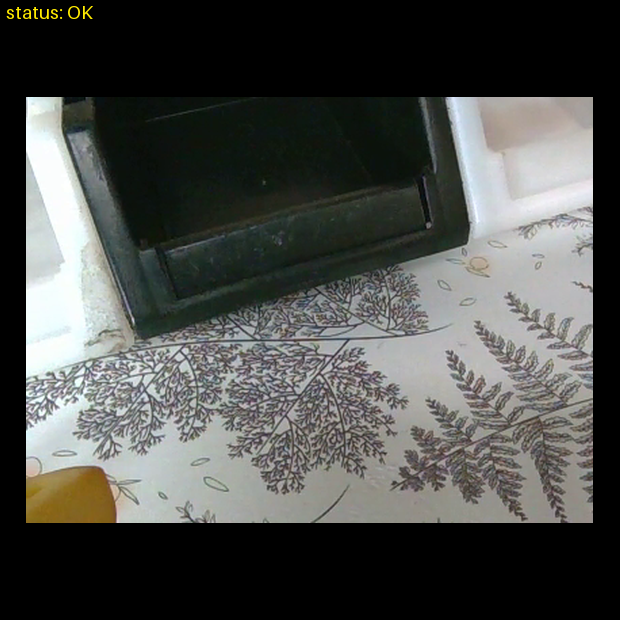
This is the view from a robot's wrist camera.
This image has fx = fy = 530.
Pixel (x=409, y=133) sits 189 mm from the camera.
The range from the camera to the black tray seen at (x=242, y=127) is 290 mm.
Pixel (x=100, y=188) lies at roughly 169 mm from the camera.
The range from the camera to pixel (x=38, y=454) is 186 mm.
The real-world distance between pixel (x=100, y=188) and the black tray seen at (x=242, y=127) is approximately 139 mm.
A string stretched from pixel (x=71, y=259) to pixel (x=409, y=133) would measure 121 mm.
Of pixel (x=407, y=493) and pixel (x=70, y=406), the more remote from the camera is pixel (x=70, y=406).
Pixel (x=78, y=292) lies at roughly 169 mm from the camera.
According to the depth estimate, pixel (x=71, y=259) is 168 mm from the camera.
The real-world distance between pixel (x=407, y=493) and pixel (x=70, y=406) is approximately 120 mm.
